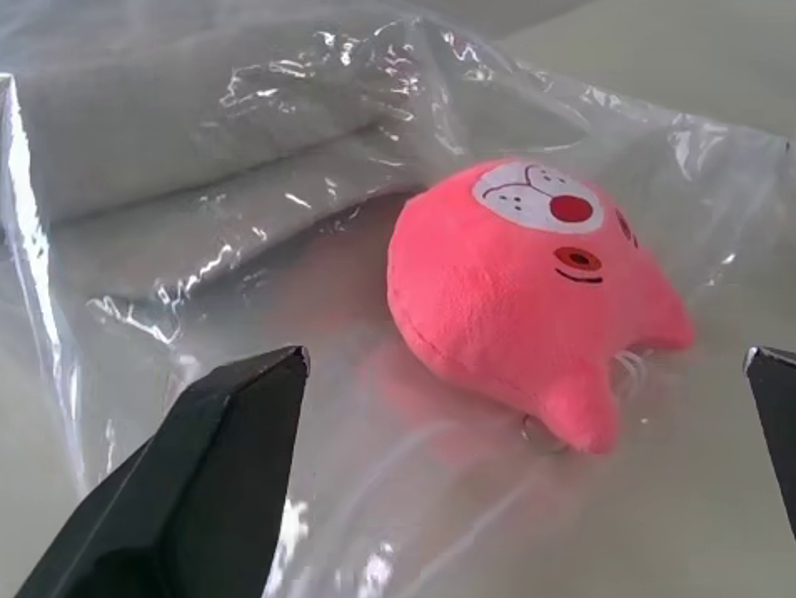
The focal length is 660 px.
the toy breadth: 7.4 cm
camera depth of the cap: 19.1 cm
